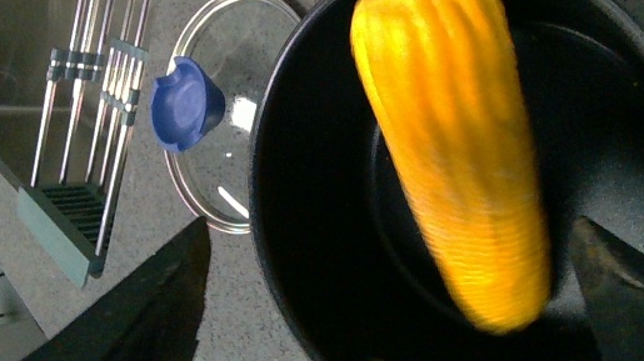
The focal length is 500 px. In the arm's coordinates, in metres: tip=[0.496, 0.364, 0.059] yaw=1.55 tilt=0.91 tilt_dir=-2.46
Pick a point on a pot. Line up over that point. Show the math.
Pot: pixel (352, 274)
Where the gripper would land: (538, 209)
Gap right in the image ≈ -0.089 m
Gap up in the image ≈ -0.035 m
Image right, in the arm's axes = (cos(yaw), sin(yaw)) = (cos(1.55), sin(1.55)) = (0.021, 1.000)
Image up, in the arm's axes = (-sin(yaw), cos(yaw)) = (-1.000, 0.021)
Move = gap right × image right + gap up × image up = -0.089 × (0.021, 1.000) + (-0.035) × (-1.000, 0.021) = (0.033, -0.090) m
Target = tip + move = (0.496, 0.364) + (0.033, -0.090) = (0.529, 0.274) m
Length of the move = √(0.033² + (-0.090)²) = 0.096 m
Lined up to begin with (within 0.02 m)? 0.096 ≥ 0.02, so no
